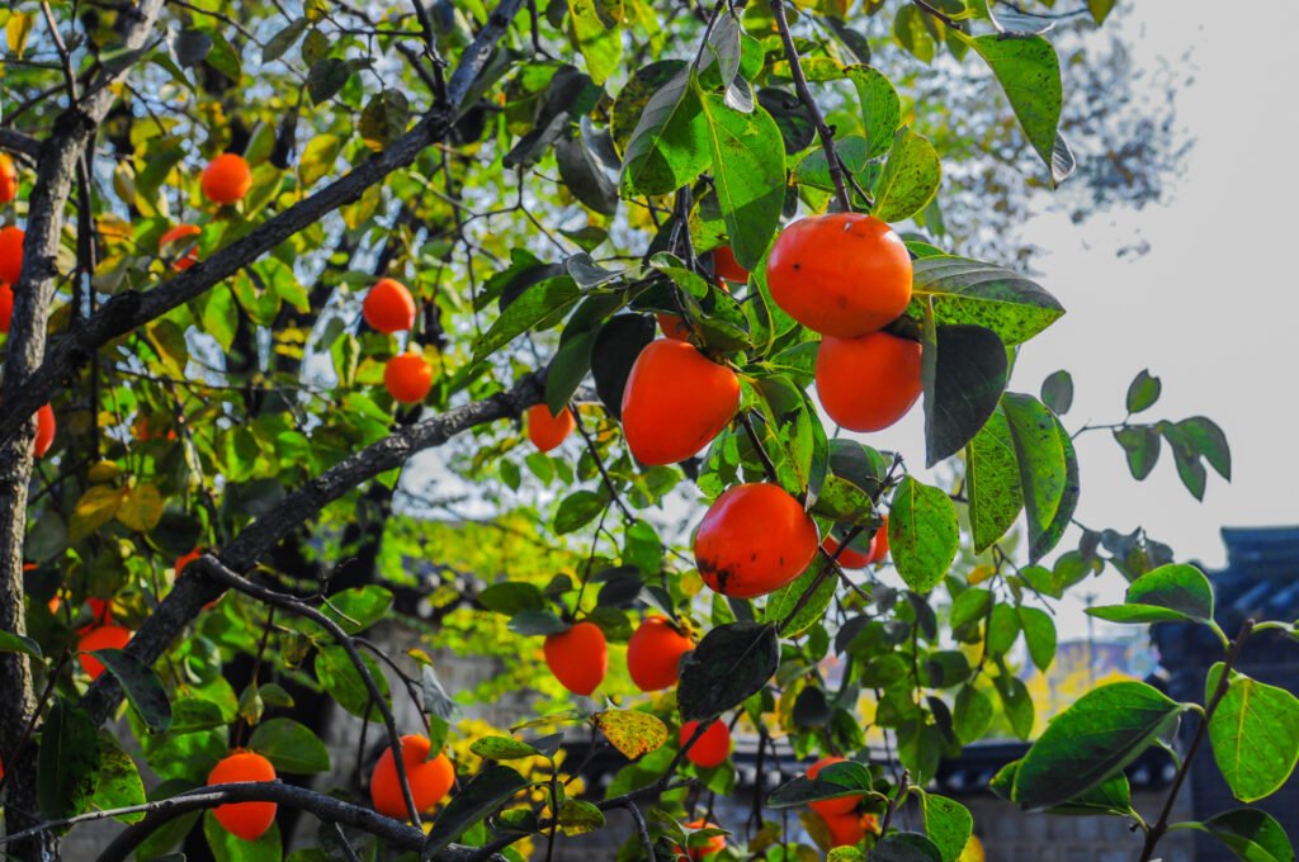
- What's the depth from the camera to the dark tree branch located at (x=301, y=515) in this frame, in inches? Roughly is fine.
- about 55 inches
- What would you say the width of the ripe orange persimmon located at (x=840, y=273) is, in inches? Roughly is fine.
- about 3 inches
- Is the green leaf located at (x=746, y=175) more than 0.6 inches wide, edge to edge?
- yes
